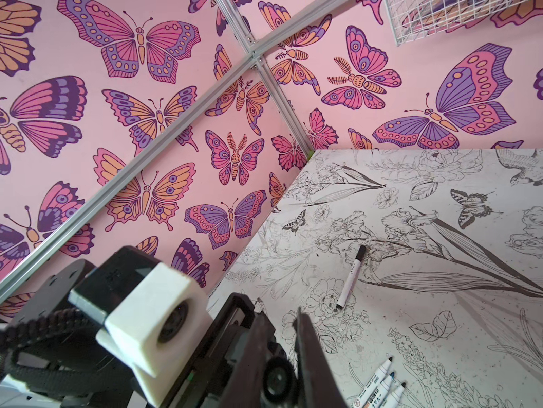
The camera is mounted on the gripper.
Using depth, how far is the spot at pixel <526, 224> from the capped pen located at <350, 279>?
~30.1 cm
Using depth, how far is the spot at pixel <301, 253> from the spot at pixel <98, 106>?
~59.8 cm
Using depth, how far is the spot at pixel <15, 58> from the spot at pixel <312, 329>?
~73.2 cm
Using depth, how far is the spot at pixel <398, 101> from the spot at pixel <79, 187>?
~79.9 cm
